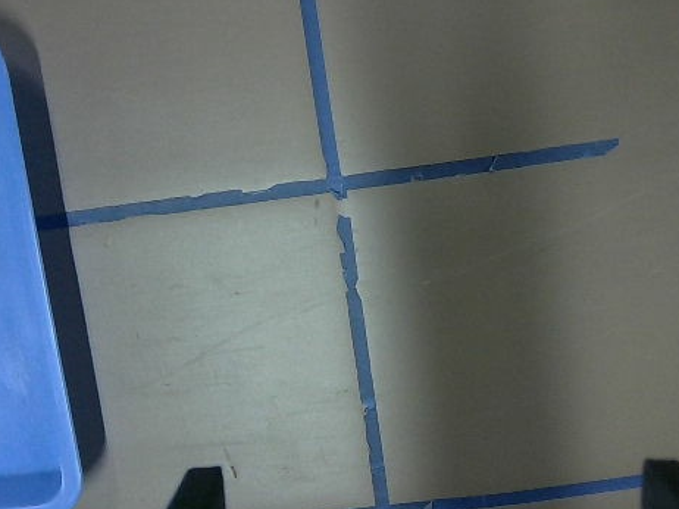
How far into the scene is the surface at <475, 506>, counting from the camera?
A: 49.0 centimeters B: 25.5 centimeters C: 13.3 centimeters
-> A
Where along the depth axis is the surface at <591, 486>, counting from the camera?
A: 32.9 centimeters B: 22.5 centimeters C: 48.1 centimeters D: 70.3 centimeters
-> C
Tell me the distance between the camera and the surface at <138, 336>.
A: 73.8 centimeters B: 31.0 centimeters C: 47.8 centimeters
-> C
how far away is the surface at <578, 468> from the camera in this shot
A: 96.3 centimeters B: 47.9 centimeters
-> B
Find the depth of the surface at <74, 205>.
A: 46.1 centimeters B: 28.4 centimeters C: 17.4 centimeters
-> A
